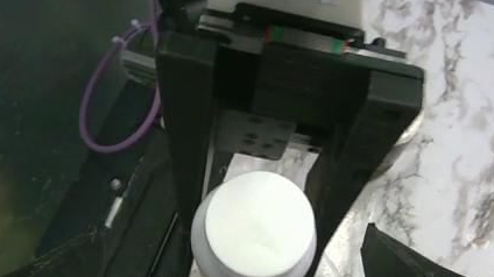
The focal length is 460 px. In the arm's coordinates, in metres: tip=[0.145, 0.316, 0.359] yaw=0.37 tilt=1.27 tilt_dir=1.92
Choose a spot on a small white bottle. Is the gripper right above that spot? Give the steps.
Small white bottle: at (253, 239)
Spot straight below the gripper: (231, 250)
Gap right in the image ≈ 0.008 m
Gap up in the image ≈ 0.004 m
Image right, in the arm's axes = (cos(yaw), sin(yaw)) = (cos(0.37), sin(0.37)) = (0.932, 0.362)
Image up, in the arm's axes = (-sin(yaw), cos(yaw)) = (-0.362, 0.932)
Move = gap right * image right + gap up * image up = 0.008 * (0.932, 0.362) + 0.004 * (-0.362, 0.932) = (0.006, 0.007) m
New position = tip + move = (0.145, 0.316) + (0.006, 0.007) = (0.151, 0.323) m
Distance to move = sqrt(0.006^2 + 0.007^2) = 0.009 m
Lined up (within 0.02 m)? 0.009 < 0.02, so yes
